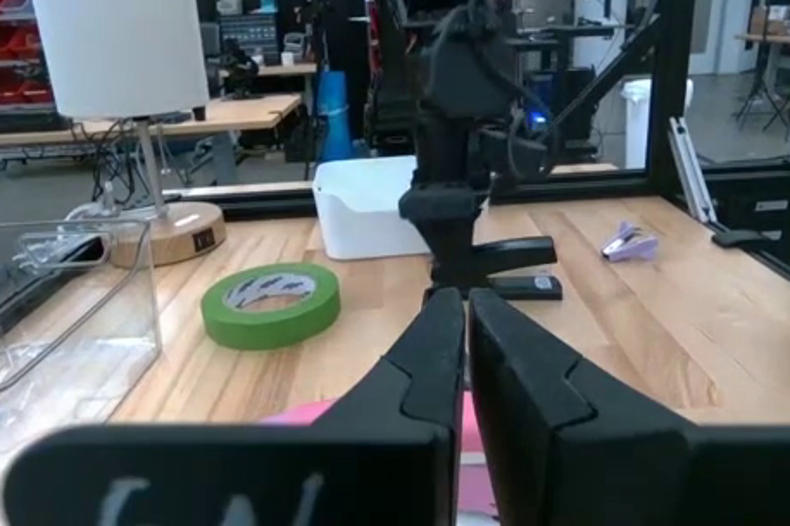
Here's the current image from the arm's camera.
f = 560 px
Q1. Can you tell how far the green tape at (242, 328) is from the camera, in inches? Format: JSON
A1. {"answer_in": 17.7}

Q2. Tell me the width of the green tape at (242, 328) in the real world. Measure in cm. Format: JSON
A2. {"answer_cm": 11.4}

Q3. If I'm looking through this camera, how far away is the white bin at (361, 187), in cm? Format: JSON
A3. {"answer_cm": 69.6}

